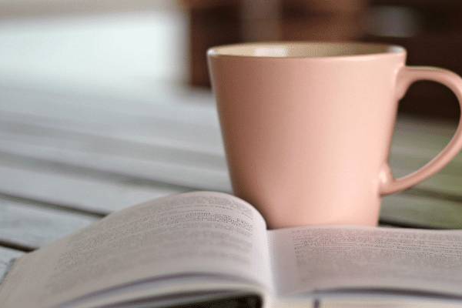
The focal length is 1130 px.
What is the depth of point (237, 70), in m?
0.52
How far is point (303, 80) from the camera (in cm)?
51.2
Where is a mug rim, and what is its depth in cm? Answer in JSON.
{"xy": [325, 45], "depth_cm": 57.8}
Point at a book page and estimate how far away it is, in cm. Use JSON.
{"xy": [408, 262], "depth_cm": 47.5}
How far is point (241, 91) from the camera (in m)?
0.52
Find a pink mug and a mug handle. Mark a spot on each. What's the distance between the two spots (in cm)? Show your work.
Pink mug: pixel (319, 125), depth: about 52.2 cm
Mug handle: pixel (454, 140), depth: about 55.3 cm
Offset in the image plane: about 6.7 cm
Depth offset = 55.3 - 52.2 = 3.1 cm
Total distance = sqrt(offset in the image plane^2 + depth offset^2) = sqrt(6.7^2 + 3.1^2) = 7.4 cm
